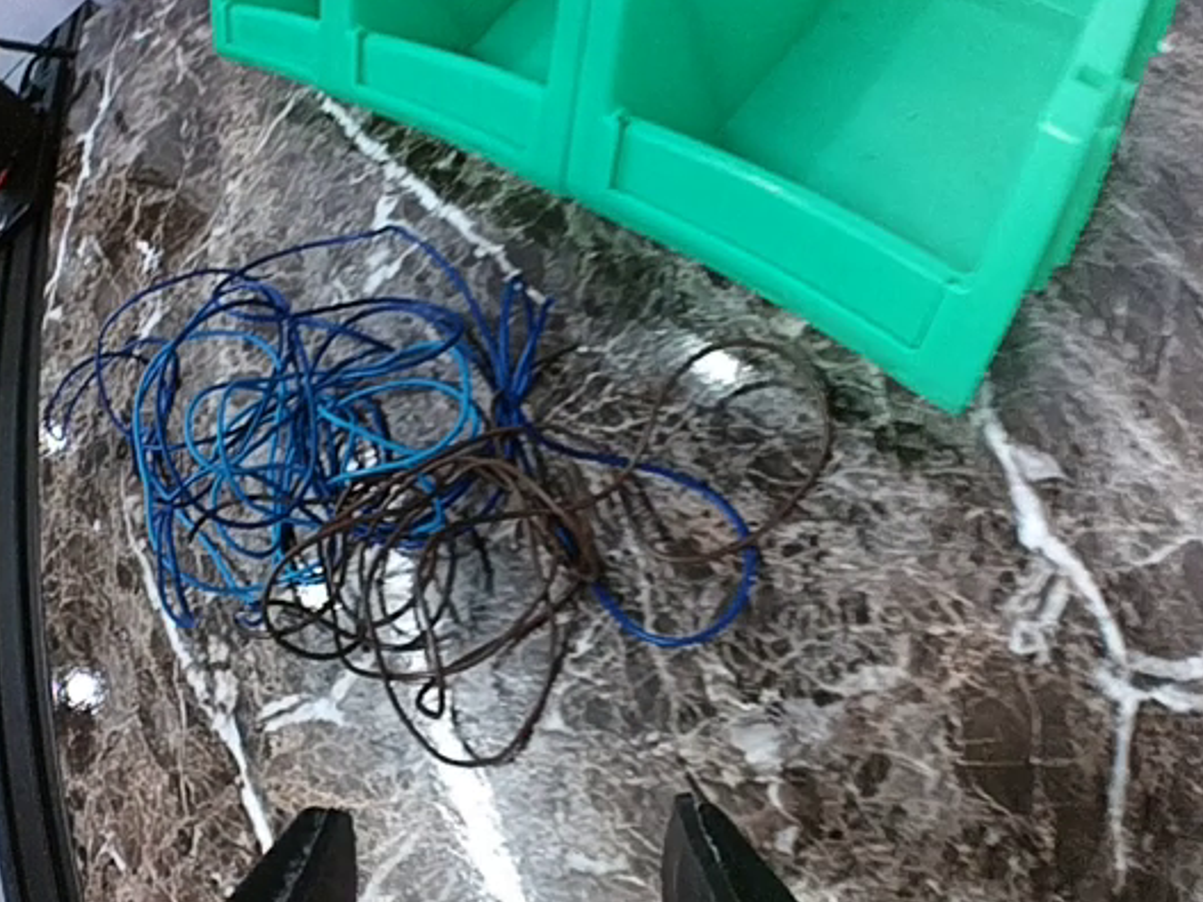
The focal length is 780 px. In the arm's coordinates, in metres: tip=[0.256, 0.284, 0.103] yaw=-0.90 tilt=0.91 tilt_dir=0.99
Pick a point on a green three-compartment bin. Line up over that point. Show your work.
Green three-compartment bin: at (854, 101)
Spot straight below the gripper: (655, 804)
Offset right in the picture ≈ 0.082 m
Offset up in the picture ≈ 0.194 m
Picture right, in the arm's axes = (cos(yaw), sin(yaw)) = (cos(-0.90), sin(-0.90)) = (0.622, -0.783)
Picture up, in the arm's axes = (-sin(yaw), cos(yaw)) = (0.783, 0.622)
Move = offset right × picture right + offset up × picture up = 0.082 × (0.622, -0.783) + 0.194 × (0.783, 0.622) = (0.203, 0.056) m
New position = tip + move = (0.256, 0.284) + (0.203, 0.056) = (0.459, 0.340) m
Distance to move = √(0.203² + 0.056²) = 0.211 m
Lined up before moving (within 0.02 m)? 0.211 ≥ 0.02, so no
